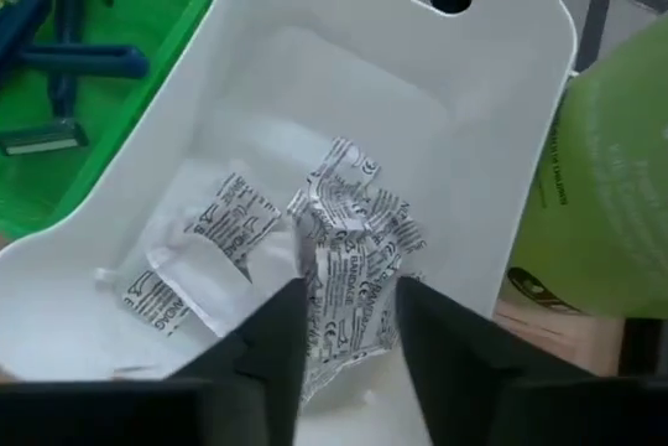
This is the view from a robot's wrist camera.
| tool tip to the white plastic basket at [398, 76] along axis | 141 millimetres |
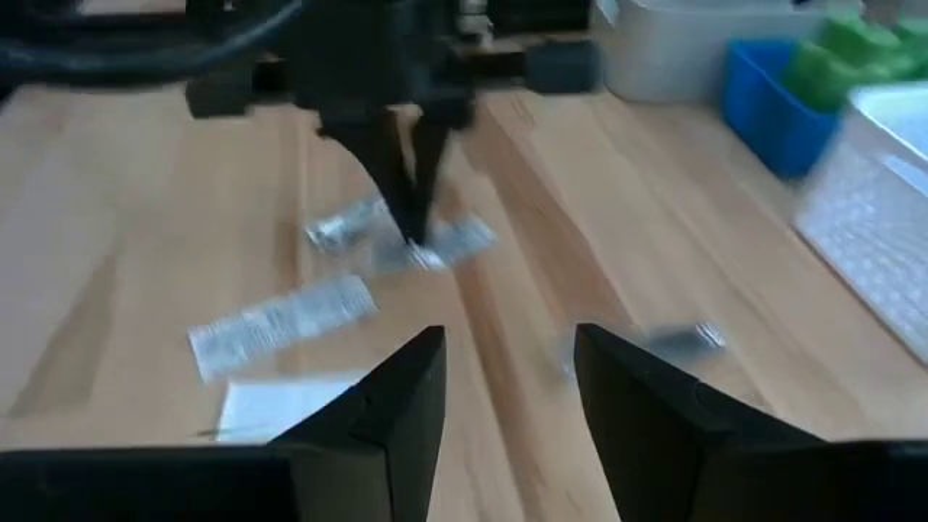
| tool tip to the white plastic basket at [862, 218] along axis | 156 millimetres |
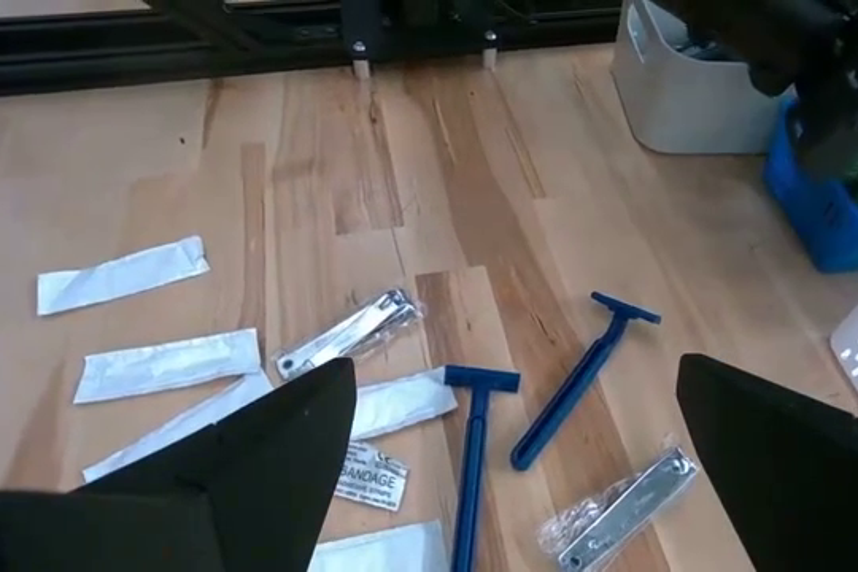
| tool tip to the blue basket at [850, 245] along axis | 193 millimetres |
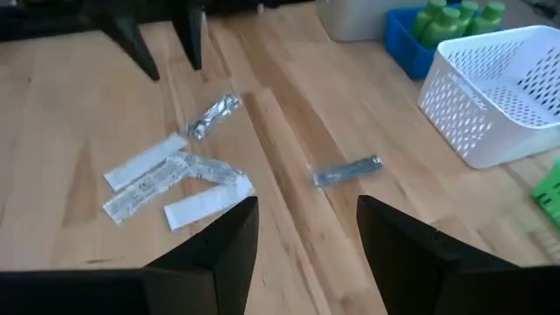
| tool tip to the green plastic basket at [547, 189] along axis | 172 millimetres |
